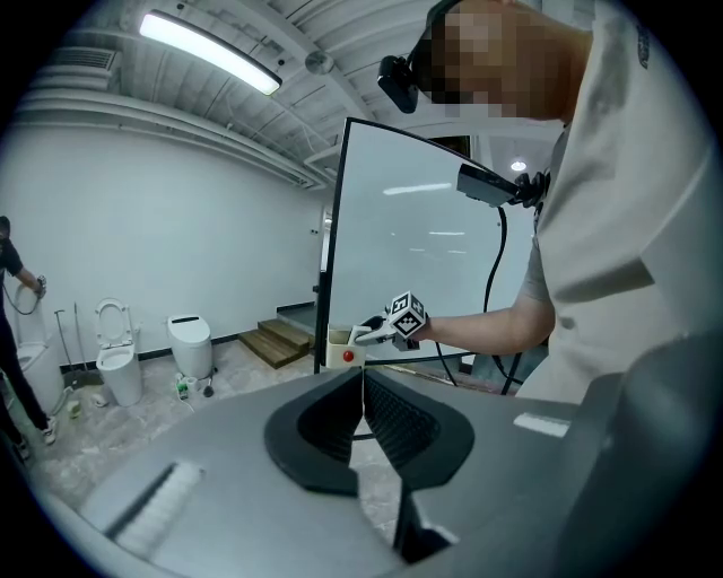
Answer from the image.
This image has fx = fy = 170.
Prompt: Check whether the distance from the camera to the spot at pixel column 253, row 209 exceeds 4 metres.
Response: no

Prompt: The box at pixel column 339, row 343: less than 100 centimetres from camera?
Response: yes

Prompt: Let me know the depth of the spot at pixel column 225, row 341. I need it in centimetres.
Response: About 195.2 centimetres.

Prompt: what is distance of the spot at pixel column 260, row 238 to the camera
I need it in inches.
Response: Its depth is about 90.7 inches.

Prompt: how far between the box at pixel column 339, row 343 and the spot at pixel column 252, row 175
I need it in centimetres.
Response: approx 278.1 centimetres

